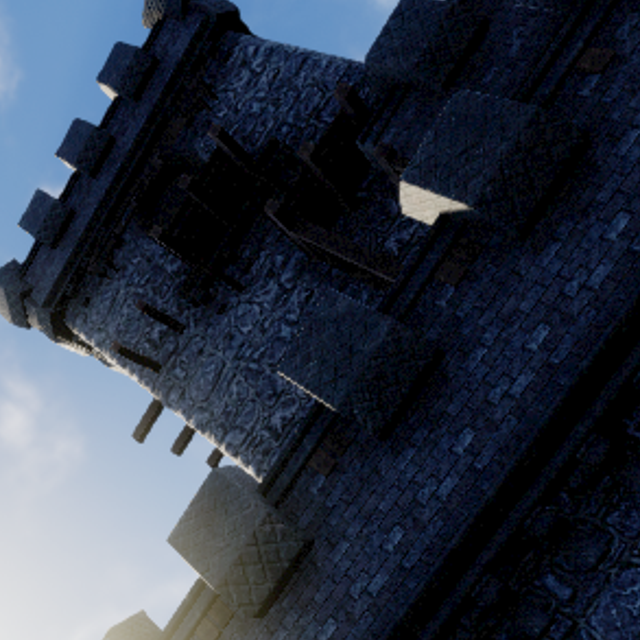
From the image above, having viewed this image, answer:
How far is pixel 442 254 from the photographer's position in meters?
10.0

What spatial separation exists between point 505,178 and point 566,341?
218cm

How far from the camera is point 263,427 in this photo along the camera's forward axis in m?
16.5

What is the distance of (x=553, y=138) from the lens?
9.63 metres

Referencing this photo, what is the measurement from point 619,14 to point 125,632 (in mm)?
10605

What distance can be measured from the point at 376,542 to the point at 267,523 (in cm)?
147

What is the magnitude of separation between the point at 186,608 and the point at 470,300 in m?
5.92

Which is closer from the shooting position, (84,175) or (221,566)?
(221,566)

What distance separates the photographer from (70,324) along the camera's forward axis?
69.6 ft

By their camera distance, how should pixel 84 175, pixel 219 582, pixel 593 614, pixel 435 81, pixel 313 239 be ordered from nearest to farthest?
1. pixel 593 614
2. pixel 219 582
3. pixel 435 81
4. pixel 313 239
5. pixel 84 175

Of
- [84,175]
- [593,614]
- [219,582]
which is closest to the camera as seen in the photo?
[593,614]

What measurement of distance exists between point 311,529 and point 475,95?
19.8 feet

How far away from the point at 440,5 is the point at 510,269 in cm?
724

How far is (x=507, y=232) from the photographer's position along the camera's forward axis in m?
9.68

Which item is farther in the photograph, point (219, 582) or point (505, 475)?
point (219, 582)

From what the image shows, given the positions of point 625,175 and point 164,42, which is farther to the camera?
point 164,42

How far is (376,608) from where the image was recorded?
28.1 ft

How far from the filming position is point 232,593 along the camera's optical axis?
9064mm

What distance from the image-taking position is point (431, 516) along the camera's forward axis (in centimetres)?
876

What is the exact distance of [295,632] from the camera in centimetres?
889

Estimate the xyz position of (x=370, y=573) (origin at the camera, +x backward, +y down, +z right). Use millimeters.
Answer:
(-8789, 3272, 649)

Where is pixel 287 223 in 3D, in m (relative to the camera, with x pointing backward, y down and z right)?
(-15.93, -1.95, -0.81)

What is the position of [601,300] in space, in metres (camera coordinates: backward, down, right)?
(-8.95, -0.12, 3.16)
